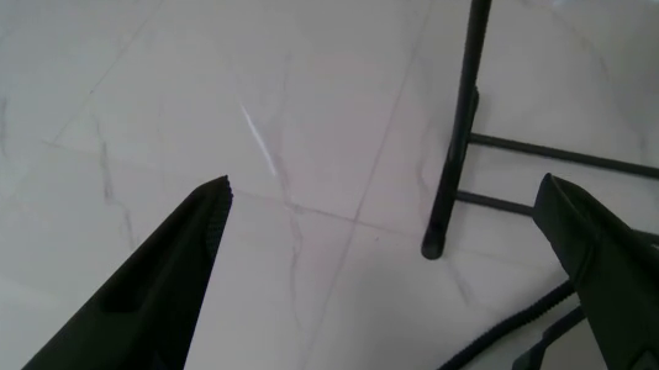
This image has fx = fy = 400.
hey which is further back, the point at (474, 36) or the point at (499, 237)
Answer:
point at (499, 237)
How far is the point at (352, 353) located from the point at (474, 36)? (Unit: centimetres) Roughly is fine. Just the number.
Answer:
53
Order the point at (352, 353) and the point at (29, 73) by distance to the camera: which is closest?
Answer:
point at (352, 353)
